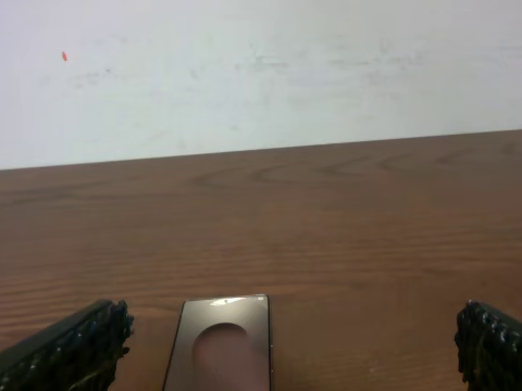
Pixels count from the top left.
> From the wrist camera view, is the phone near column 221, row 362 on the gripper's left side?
yes
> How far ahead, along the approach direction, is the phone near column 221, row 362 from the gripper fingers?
11.5 centimetres
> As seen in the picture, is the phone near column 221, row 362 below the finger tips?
yes
